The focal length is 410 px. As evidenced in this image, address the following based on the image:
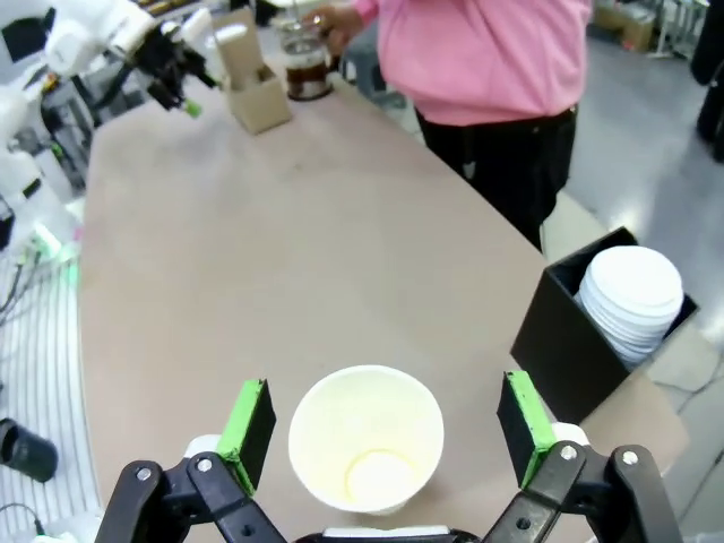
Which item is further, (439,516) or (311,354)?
(311,354)

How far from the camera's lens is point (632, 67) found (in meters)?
2.827

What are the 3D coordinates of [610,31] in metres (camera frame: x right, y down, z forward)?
(2.672, -2.683, 3.270)

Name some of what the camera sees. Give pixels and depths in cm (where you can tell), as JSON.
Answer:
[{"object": "dark brown drink", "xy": [303, 82], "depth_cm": 77.3}, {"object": "plain white tapered paper cup", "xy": [367, 436]}]

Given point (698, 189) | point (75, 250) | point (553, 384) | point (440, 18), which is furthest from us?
point (698, 189)

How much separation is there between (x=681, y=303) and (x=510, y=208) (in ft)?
1.475

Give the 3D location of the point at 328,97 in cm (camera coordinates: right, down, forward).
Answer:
(-6.9, -37.6, 79.3)

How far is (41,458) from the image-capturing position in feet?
1.533

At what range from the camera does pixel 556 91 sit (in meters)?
0.509

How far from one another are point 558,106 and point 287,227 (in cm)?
43.7

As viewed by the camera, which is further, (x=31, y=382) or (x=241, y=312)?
(x=31, y=382)

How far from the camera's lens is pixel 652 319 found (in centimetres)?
26.2

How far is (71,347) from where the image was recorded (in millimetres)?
638

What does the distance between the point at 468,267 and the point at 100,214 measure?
2.110 feet

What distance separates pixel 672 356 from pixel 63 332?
180.8 cm

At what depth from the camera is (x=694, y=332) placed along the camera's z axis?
1228mm

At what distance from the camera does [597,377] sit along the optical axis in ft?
0.926

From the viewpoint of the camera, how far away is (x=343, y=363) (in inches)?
16.93
